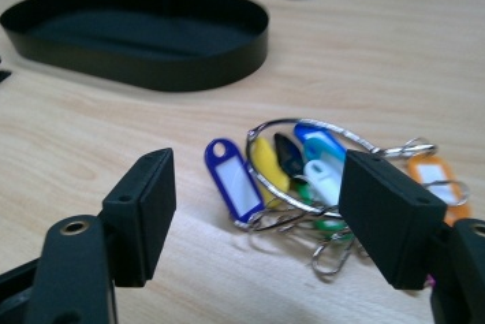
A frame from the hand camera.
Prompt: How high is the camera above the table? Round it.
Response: 5 inches.

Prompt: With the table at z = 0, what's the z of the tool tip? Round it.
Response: 2 inches.

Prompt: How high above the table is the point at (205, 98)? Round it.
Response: 0 inches.

